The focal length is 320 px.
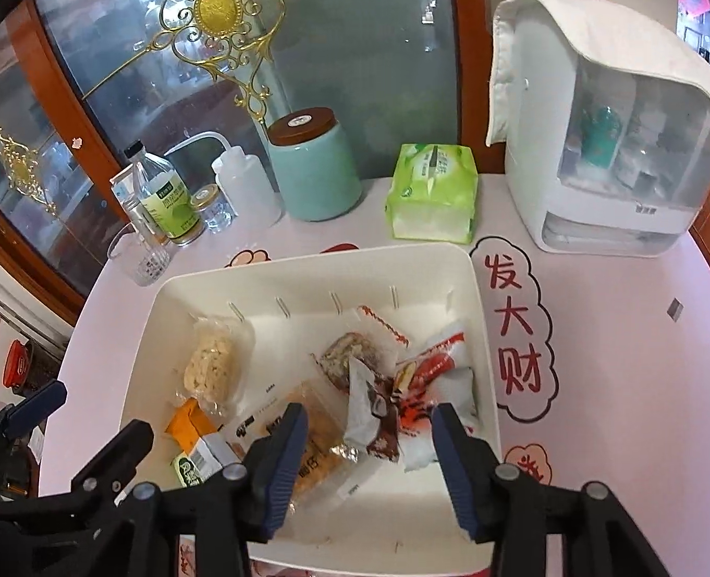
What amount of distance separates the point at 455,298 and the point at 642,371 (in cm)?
23.3

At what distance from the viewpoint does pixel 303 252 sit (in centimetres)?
41.4

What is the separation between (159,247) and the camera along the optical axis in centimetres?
47.0

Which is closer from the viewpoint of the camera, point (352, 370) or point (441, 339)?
point (441, 339)

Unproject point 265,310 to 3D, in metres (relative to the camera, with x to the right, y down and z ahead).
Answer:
(-0.100, 0.024, 0.346)

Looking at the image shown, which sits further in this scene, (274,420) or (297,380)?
(297,380)

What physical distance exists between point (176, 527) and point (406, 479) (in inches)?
8.62

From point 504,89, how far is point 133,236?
724 mm

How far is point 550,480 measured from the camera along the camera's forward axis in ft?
0.657

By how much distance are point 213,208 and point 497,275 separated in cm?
41.3

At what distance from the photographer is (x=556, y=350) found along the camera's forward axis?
26.9 centimetres

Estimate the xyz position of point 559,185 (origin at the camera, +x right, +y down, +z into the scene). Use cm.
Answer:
(19.0, -10.4, 24.6)

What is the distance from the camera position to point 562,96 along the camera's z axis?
0.186m

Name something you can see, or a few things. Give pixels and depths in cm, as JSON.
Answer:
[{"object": "white bin", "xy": [420, 512], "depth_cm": 21.0}]

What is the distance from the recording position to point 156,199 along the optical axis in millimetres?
405

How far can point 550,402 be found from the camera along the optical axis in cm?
24.2

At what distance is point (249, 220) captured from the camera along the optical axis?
45.3cm

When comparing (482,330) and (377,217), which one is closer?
(482,330)
